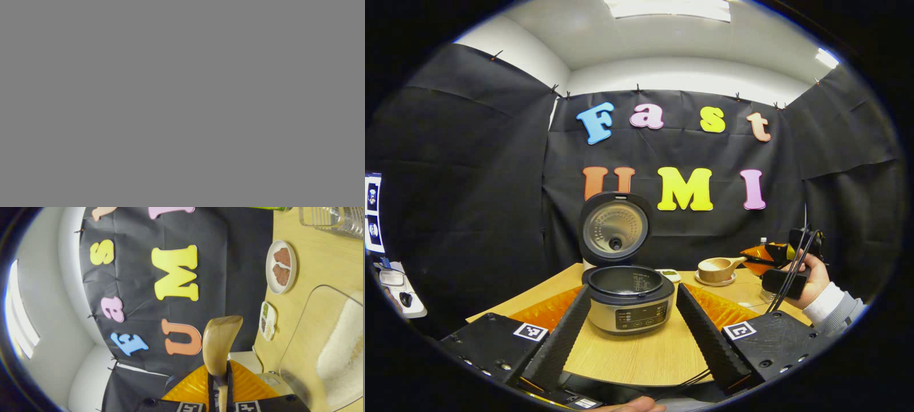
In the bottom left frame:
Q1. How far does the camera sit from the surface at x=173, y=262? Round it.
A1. 77 cm

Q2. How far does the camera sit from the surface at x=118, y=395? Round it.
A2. 106 cm

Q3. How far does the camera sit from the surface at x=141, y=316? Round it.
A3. 101 cm

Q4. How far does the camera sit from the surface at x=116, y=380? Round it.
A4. 123 cm

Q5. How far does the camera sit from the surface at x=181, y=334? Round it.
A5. 96 cm

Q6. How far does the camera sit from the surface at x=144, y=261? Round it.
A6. 82 cm

